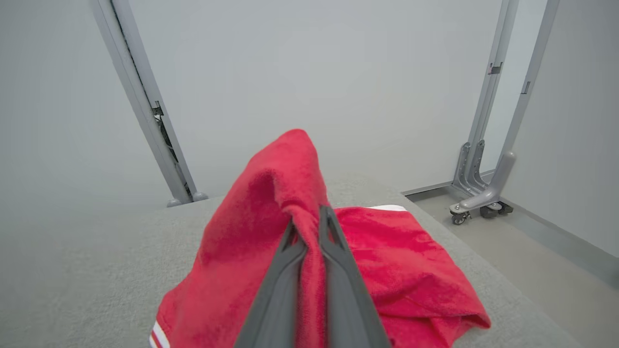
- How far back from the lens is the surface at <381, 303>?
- approximately 187 mm
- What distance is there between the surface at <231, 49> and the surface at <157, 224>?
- approximately 446 mm
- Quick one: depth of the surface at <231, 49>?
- approximately 570 mm
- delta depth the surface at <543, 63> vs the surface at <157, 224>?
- approximately 209 mm
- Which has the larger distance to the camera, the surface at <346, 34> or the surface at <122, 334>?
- the surface at <346, 34>
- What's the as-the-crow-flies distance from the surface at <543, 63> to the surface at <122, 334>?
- approximately 981 mm
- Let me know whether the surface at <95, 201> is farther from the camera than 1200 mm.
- no
